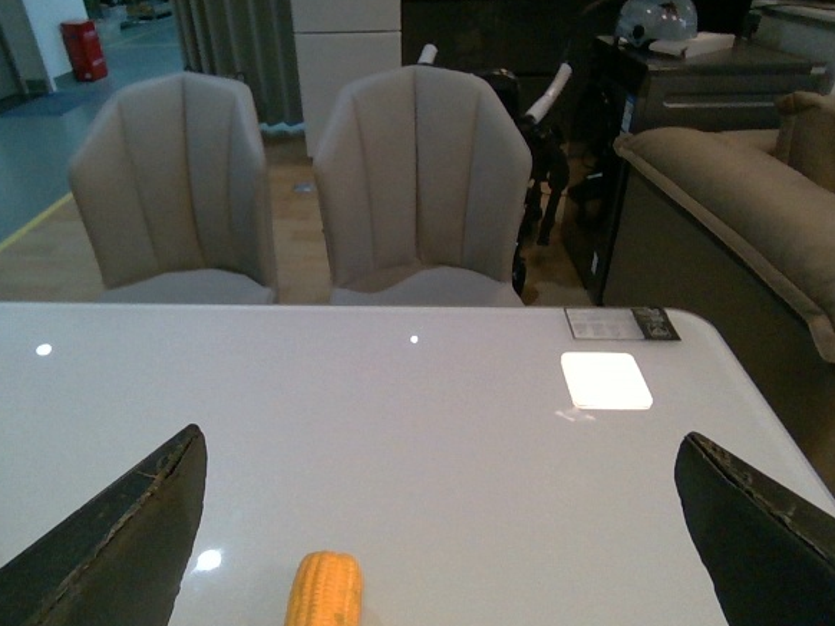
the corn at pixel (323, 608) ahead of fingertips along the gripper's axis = 0.15 m
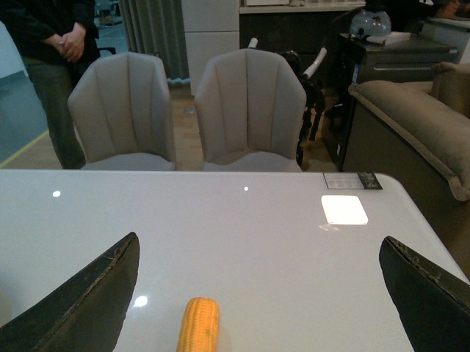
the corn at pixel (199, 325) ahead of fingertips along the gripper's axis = 0.15 m
